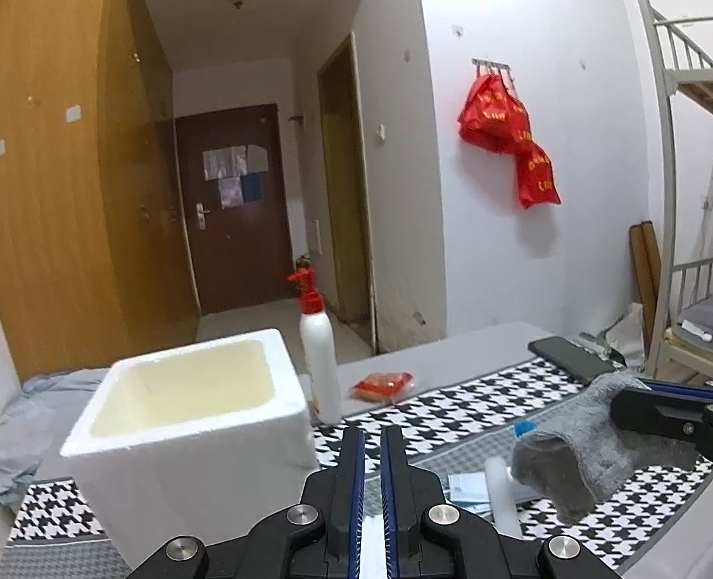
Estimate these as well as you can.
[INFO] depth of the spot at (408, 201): 1.76 m
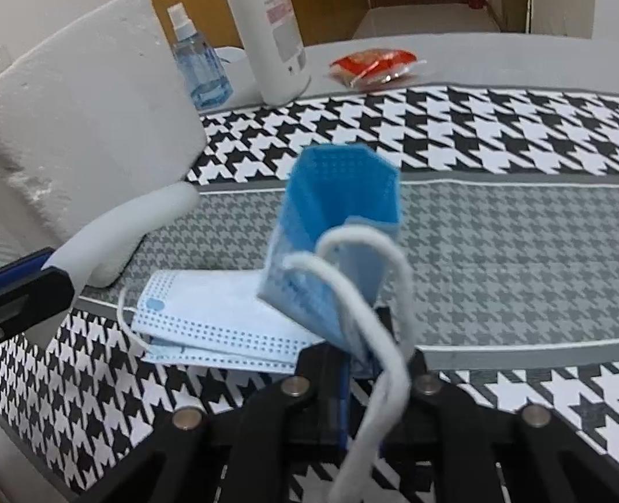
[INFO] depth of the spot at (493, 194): 0.18 m
